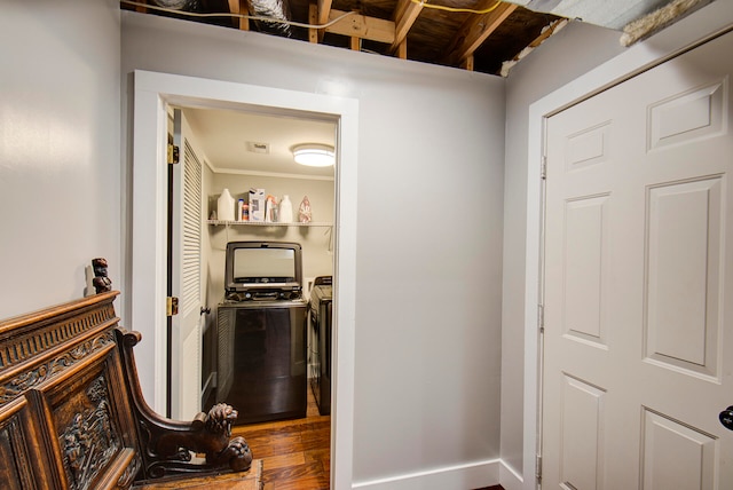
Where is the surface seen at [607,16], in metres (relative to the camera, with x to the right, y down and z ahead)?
(0.81, -0.77, 1.08)

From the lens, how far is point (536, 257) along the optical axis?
1607 millimetres

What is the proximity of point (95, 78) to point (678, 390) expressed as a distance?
7.26 ft

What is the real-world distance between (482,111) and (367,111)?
68cm

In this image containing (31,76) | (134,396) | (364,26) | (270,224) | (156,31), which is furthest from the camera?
(270,224)

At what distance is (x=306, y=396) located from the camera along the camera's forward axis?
274 centimetres

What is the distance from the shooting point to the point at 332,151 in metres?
2.75

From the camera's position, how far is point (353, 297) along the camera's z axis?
1619 mm

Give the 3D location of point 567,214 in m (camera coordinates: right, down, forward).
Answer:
(0.92, -0.14, 1.46)

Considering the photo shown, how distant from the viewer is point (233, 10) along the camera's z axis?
4.63 feet

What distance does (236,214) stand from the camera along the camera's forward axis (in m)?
3.18

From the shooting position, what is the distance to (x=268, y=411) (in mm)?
2594

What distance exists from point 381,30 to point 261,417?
9.21 feet

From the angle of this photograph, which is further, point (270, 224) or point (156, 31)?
point (270, 224)

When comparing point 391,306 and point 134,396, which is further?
point 391,306

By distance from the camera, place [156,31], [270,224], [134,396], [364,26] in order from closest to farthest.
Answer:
[134,396]
[156,31]
[364,26]
[270,224]

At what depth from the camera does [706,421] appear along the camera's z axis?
3.23 feet

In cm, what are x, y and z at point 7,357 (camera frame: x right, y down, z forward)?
(-64, 20, 57)

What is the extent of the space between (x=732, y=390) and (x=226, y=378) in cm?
279

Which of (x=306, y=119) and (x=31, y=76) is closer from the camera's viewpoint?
(x=31, y=76)

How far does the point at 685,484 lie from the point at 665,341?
450 millimetres

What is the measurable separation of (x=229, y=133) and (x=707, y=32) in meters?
2.52

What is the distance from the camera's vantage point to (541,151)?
158 centimetres
